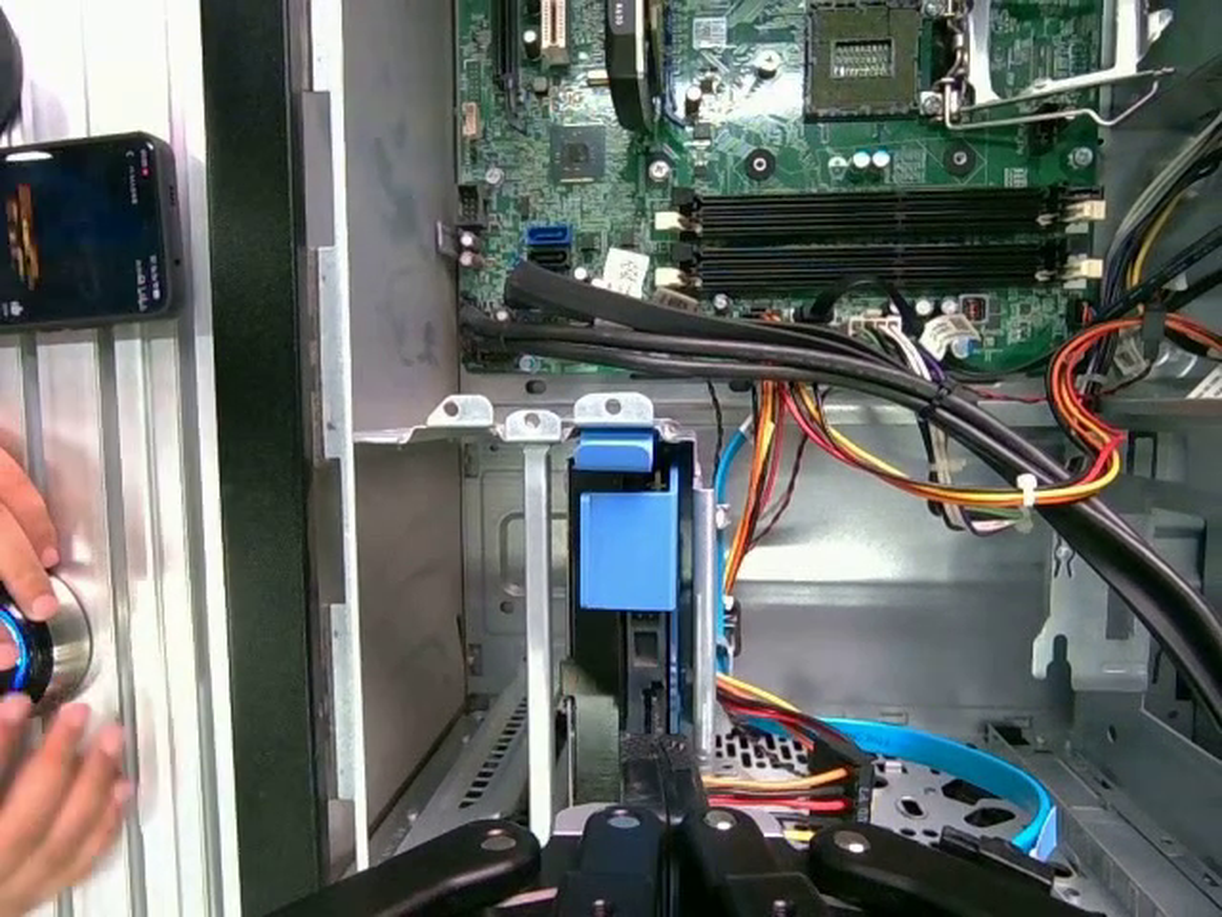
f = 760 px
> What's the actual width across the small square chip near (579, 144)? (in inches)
about 0.8 inches
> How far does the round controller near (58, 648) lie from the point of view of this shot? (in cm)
about 35.5 centimeters
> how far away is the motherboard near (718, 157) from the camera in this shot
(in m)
about 0.293 meters
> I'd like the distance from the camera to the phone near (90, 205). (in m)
about 0.327 meters
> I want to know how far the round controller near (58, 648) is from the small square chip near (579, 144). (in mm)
about 334 millimeters
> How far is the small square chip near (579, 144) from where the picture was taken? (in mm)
about 297 millimeters
